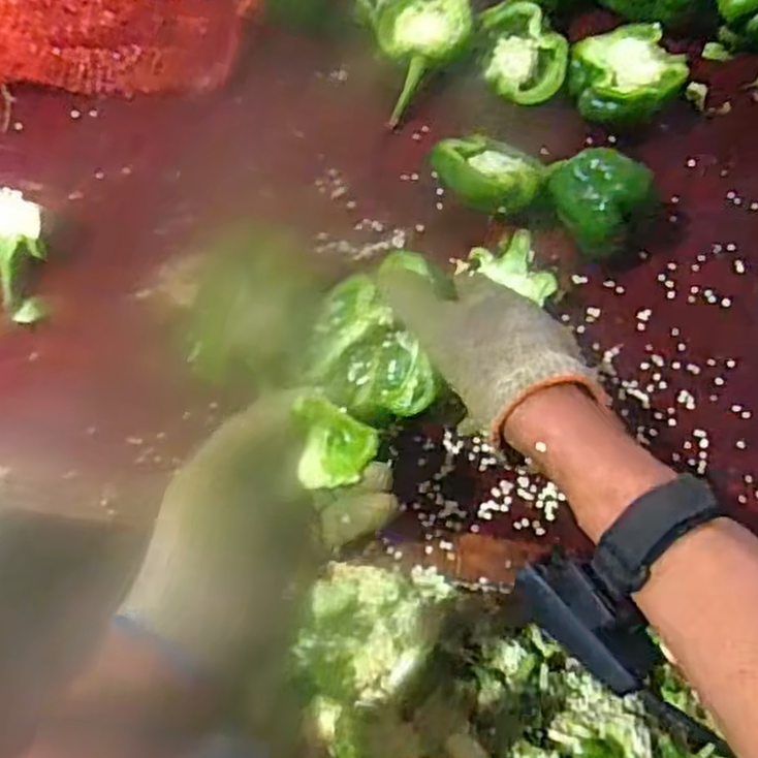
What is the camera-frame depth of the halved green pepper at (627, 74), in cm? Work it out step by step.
Edge pixels: (567, 76), (689, 75)
Actual size across the view ≈ 8.7 cm
Apparent size = sqrt((689 - 567)^2 + (76 - 75)^2) = 122 px
Focal length ≈ 770 px
Distance = focal length * actual size / apparent size = 770 * 8.7 / 122 = 54.9 cm
